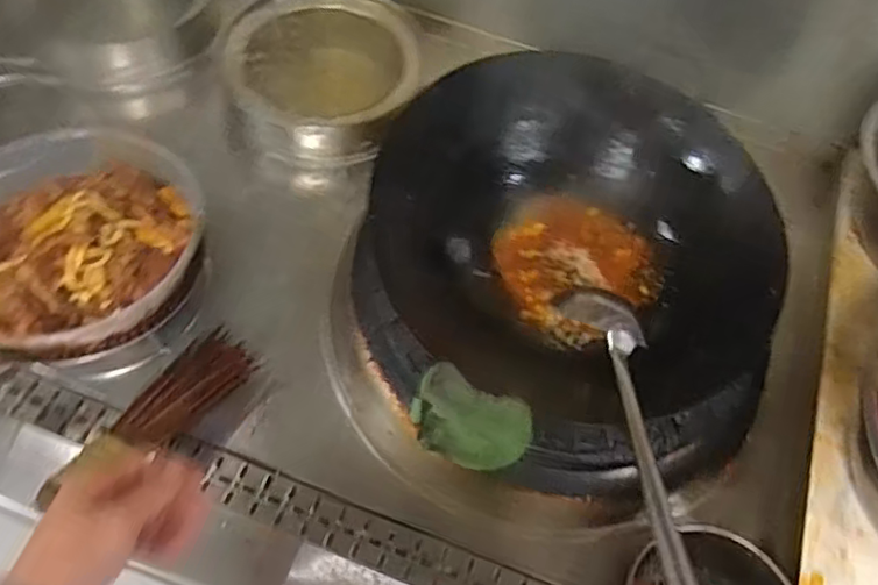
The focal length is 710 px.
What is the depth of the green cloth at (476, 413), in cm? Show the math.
Opposite edges: (416, 392), (526, 451)
True span: about 11.4 cm
Apparent span = sqrt((526 - 416)^2 + (451 - 392)^2) = 125 px
Depth = focal length * true span / apparent span = 710 * 11.4 / 125 = 64.8 cm
